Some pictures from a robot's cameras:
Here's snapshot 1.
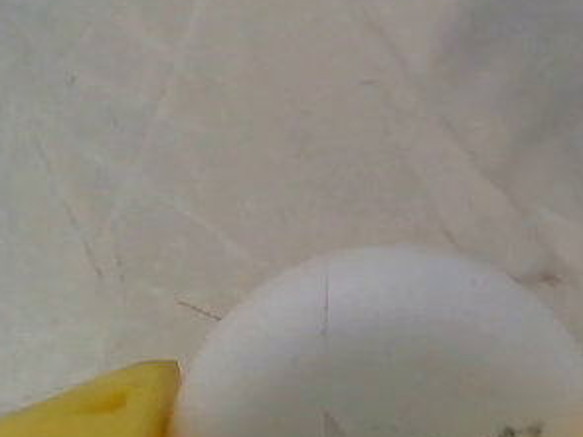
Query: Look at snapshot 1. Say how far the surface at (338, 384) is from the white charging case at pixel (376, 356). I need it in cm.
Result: 0.4
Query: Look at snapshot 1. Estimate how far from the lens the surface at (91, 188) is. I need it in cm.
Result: 11.8
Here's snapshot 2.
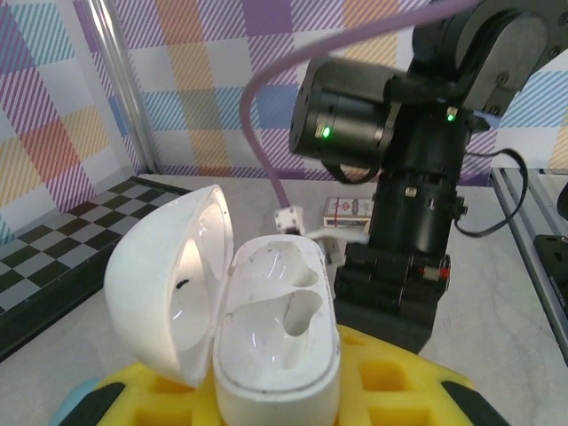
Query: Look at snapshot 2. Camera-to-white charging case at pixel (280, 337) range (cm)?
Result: 5.8
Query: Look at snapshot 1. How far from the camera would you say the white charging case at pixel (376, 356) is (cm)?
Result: 7.8
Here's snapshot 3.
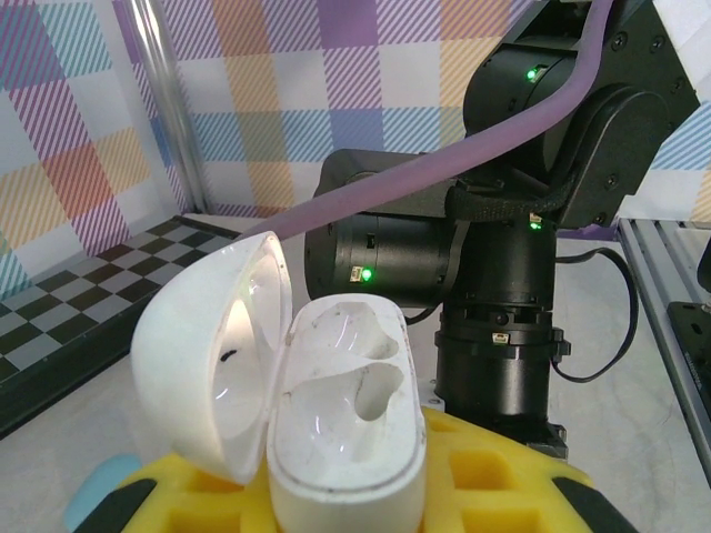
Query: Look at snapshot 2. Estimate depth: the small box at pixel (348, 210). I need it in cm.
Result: 52.9
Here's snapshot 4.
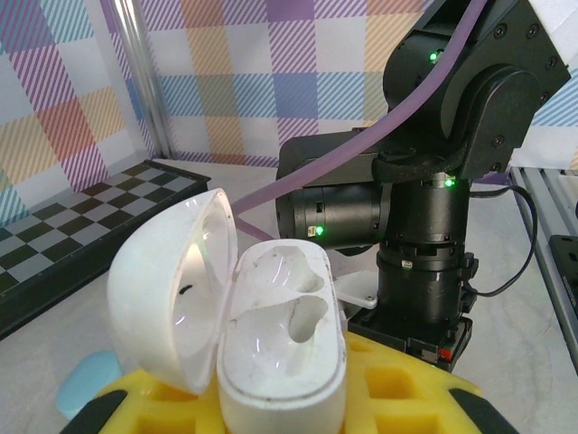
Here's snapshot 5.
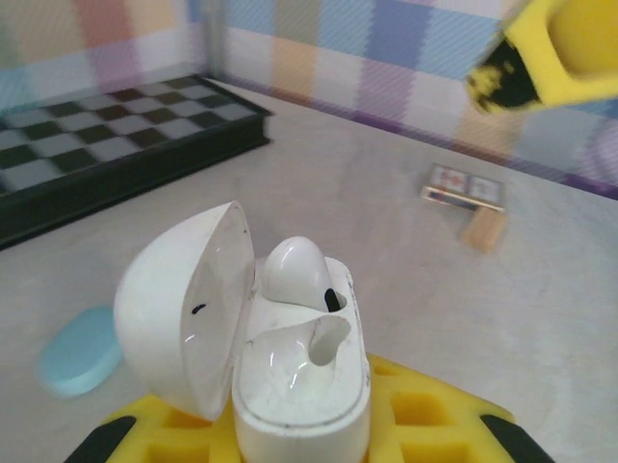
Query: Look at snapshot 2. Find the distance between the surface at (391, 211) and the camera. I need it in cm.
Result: 24.5
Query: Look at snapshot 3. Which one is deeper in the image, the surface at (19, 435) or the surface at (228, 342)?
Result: surface at (19, 435)
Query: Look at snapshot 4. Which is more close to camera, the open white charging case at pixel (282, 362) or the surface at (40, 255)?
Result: open white charging case at pixel (282, 362)
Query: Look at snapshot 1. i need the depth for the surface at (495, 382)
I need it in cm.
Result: 7.6
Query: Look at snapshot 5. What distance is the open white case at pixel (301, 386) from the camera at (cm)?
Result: 5.3
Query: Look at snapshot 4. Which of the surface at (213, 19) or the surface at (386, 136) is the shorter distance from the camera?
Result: surface at (386, 136)
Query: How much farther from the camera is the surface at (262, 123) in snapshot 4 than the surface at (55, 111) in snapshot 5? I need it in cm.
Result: 30.3
